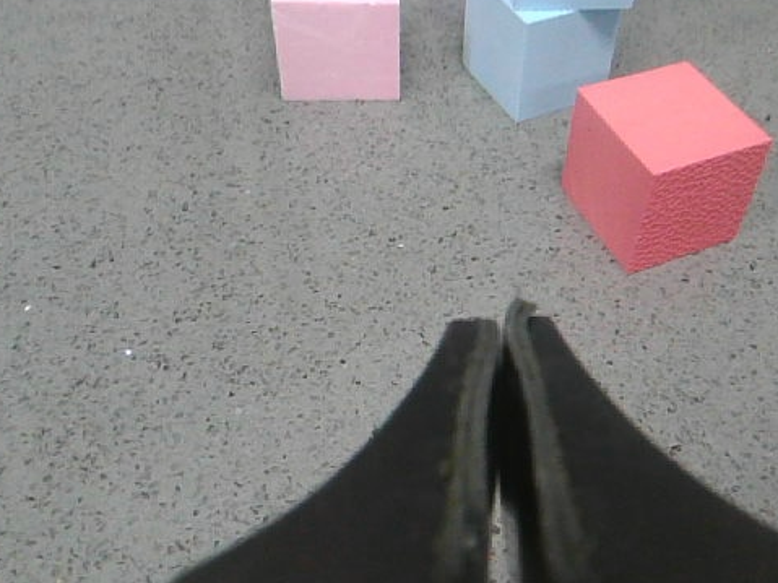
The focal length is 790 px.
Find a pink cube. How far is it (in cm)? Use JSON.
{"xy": [665, 161], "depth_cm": 31.7}
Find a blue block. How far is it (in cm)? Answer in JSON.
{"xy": [531, 59], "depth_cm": 39.9}
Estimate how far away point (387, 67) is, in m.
0.417
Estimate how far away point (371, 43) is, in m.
0.406
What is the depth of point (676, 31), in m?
0.506
